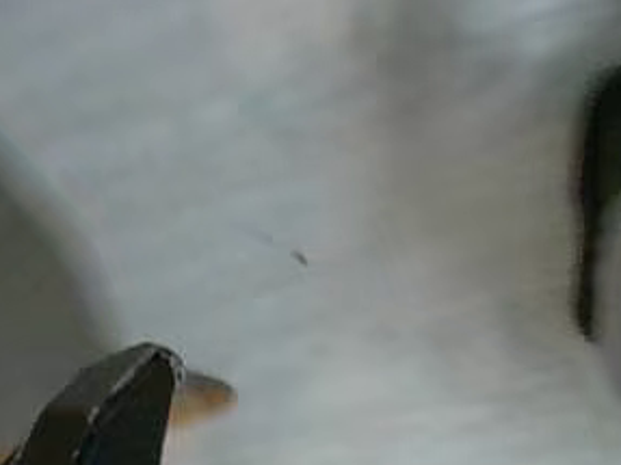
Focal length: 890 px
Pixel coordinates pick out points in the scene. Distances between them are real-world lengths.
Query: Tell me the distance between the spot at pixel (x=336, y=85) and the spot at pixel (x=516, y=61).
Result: approx. 12.9 centimeters
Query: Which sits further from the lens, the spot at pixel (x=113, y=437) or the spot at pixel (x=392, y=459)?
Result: the spot at pixel (x=392, y=459)
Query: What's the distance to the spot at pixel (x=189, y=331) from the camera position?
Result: approx. 71.3 centimeters
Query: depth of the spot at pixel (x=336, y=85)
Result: approx. 64.1 centimeters
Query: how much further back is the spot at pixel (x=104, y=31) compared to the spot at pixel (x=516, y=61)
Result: approx. 10.3 centimeters
